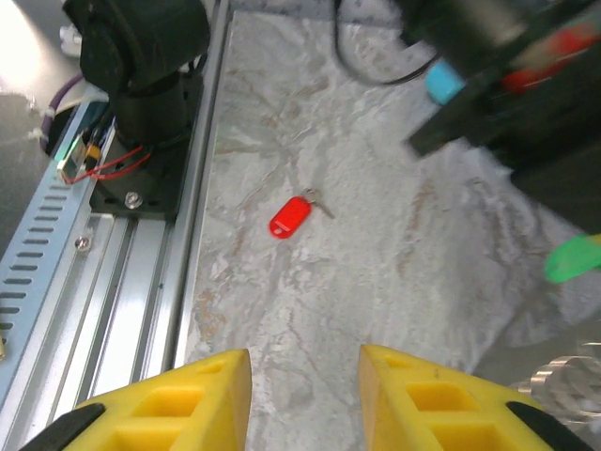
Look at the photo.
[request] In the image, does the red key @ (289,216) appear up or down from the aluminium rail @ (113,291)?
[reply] up
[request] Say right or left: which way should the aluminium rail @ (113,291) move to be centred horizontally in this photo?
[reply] right
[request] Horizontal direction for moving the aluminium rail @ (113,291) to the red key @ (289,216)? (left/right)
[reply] right
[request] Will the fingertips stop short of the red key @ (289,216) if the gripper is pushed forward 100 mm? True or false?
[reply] true
